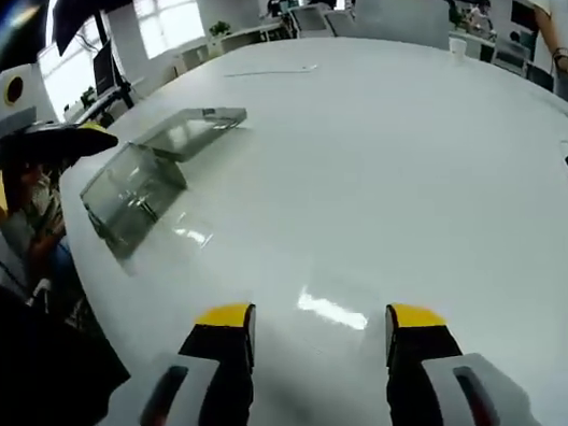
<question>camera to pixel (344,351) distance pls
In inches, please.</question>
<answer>4.4</answer>
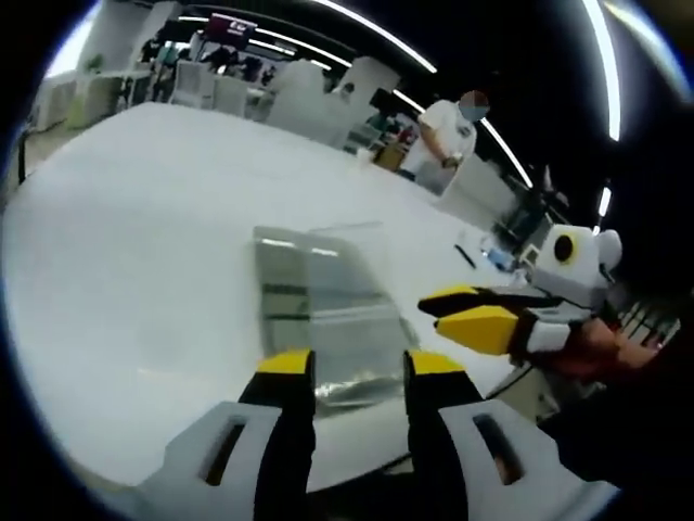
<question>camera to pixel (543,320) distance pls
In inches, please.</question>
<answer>4.1</answer>
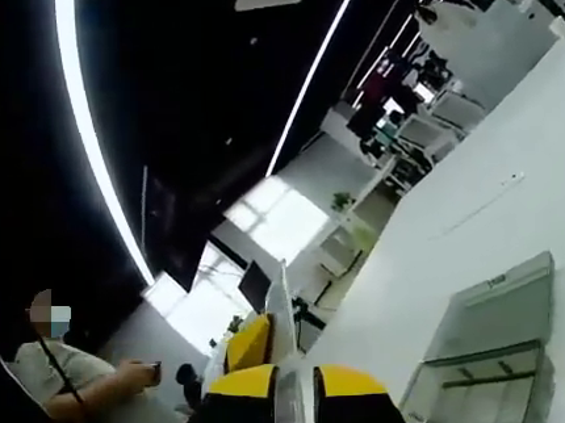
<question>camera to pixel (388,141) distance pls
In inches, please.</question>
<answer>163.1</answer>
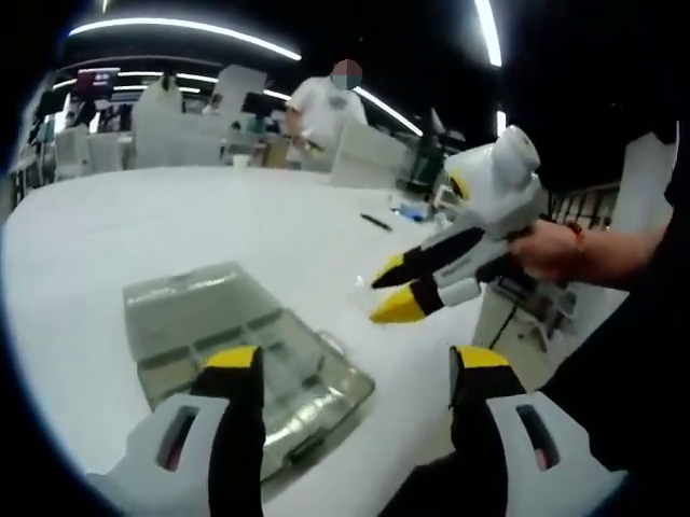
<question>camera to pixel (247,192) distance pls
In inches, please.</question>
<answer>26.2</answer>
